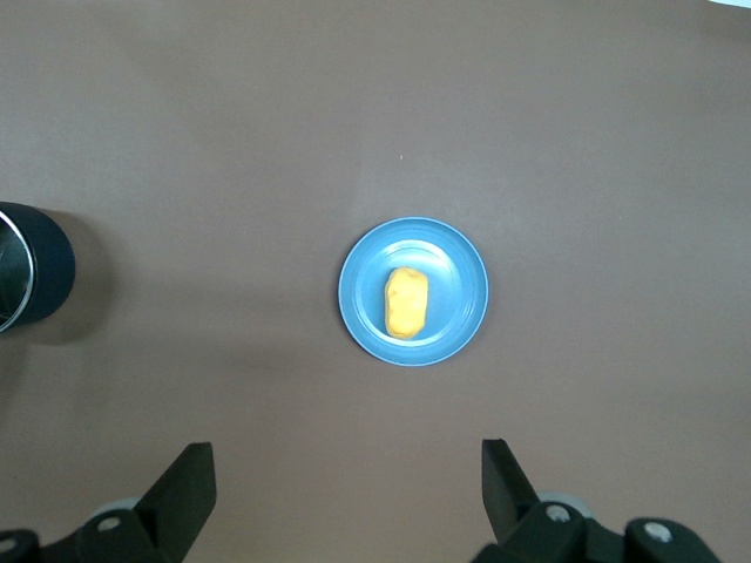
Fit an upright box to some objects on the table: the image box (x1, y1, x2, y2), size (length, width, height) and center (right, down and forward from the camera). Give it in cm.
- blue plate: [338, 217, 488, 366]; [19.5, 19.2, 1.8]; [5.1, 1.4, 60.8] cm

